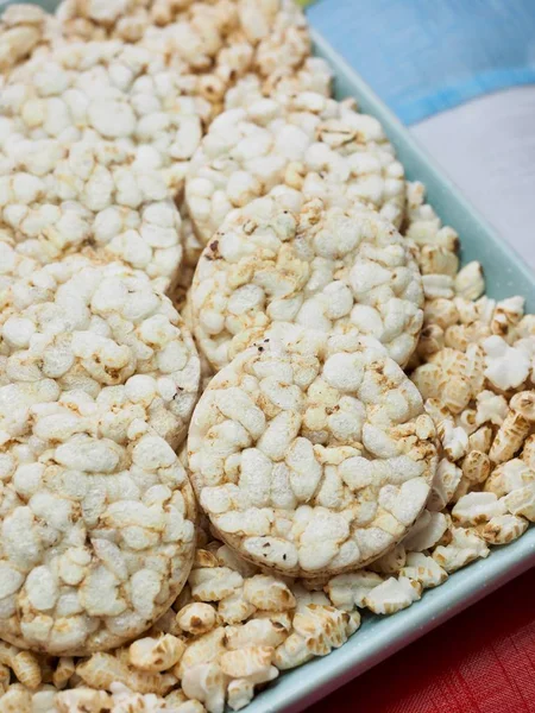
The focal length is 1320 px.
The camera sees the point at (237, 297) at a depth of 49.0 cm.
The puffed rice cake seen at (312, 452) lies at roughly 45.6 cm from the camera.
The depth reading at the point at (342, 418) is 46.1 cm.
